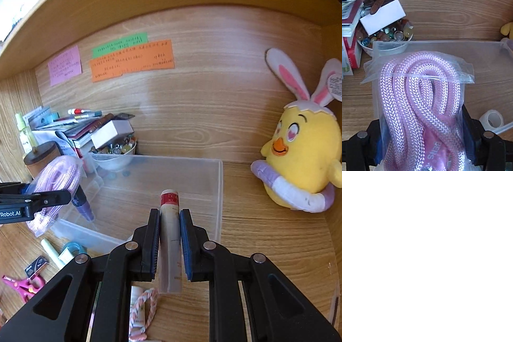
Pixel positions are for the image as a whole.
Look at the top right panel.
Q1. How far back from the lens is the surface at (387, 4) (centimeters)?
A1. 19 centimeters.

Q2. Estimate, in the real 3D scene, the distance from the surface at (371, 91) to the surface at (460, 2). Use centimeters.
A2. 27 centimeters.

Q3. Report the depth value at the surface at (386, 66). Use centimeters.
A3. 10 centimeters.

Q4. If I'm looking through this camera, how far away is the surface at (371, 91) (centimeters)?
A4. 23 centimeters.

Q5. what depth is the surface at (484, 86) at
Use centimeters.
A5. 27 centimeters.

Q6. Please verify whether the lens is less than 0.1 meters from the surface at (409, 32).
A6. Nope.

